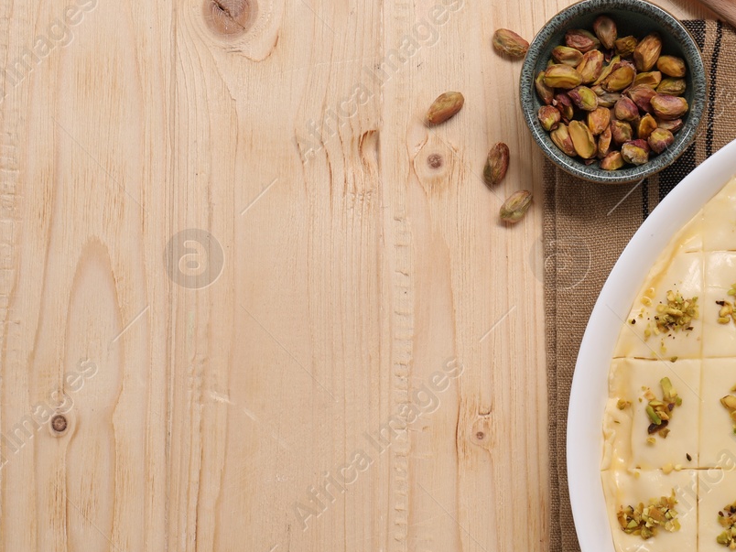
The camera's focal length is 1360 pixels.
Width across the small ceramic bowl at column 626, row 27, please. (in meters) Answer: It's about 0.074 m across.
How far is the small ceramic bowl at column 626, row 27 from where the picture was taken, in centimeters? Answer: The small ceramic bowl at column 626, row 27 sits about 55.0 cm away.
